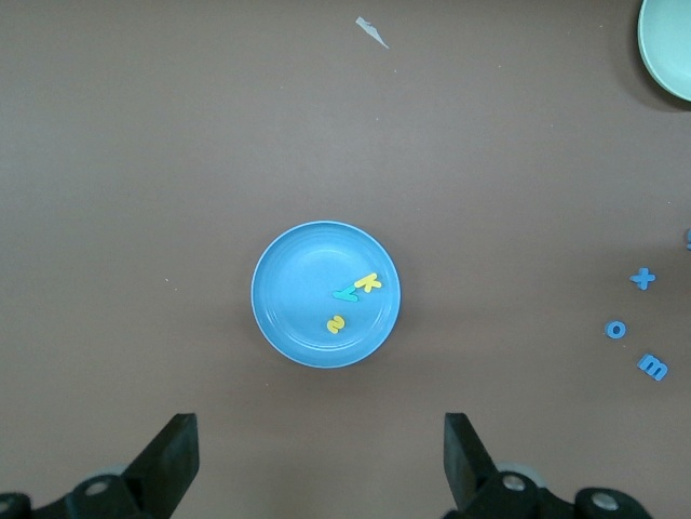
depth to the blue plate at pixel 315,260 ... 0.57m
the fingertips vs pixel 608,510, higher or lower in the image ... higher
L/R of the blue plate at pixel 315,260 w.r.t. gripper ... left
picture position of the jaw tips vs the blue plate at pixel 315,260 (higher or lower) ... lower
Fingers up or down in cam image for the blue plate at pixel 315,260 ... up
